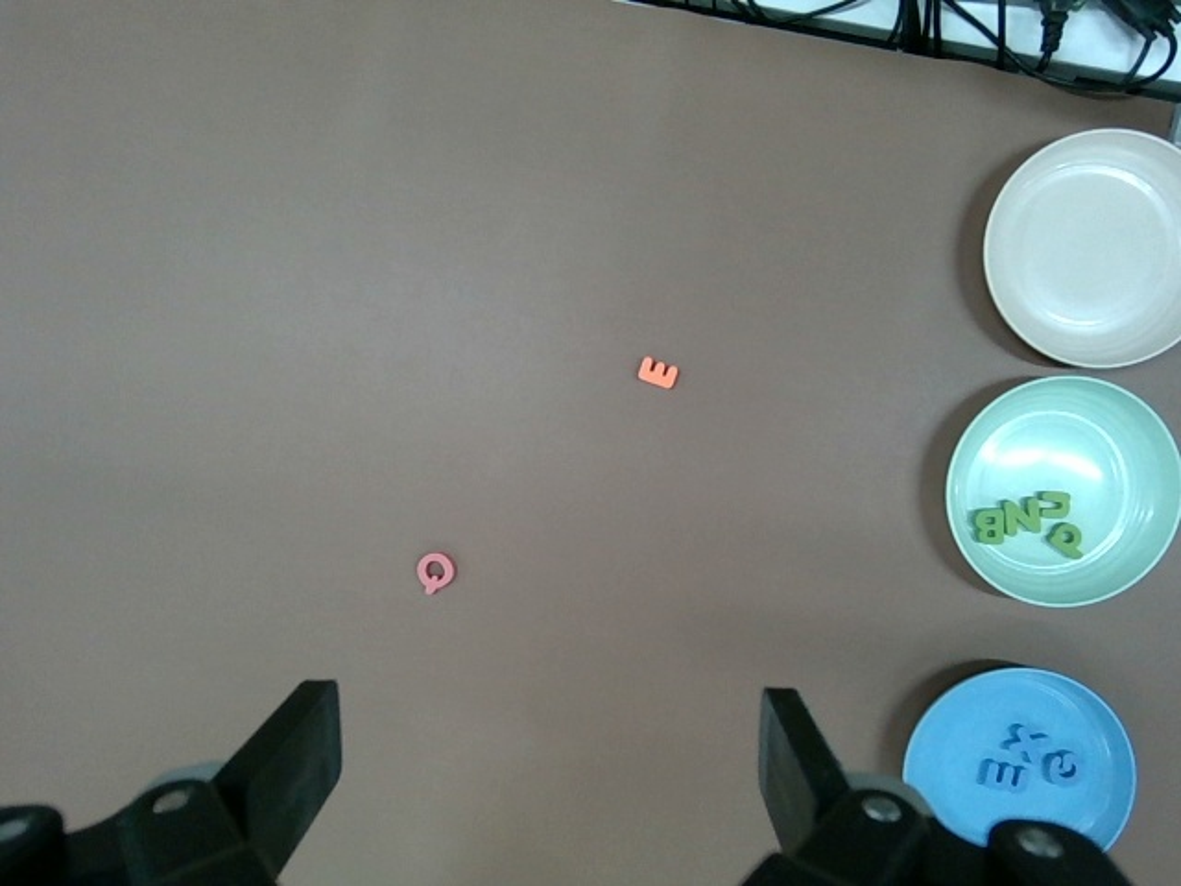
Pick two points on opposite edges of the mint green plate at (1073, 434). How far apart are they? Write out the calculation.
Real size ~ 19.7 cm
Opposite edges: (1063, 377), (1063, 606)
Apparent size = 606 - 377 = 229 px
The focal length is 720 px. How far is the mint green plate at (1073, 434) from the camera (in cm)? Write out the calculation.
Depth = focal length * real size / apparent size = 720 * 19.7 / 229 = 61.9 cm
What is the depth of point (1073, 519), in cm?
62.3
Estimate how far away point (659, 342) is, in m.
0.637
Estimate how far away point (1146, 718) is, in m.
0.633
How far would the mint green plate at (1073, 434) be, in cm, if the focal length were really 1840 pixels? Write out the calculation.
Depth = focal length * real size / apparent size = 1840 * 19.7 / 229 = 158.3 cm
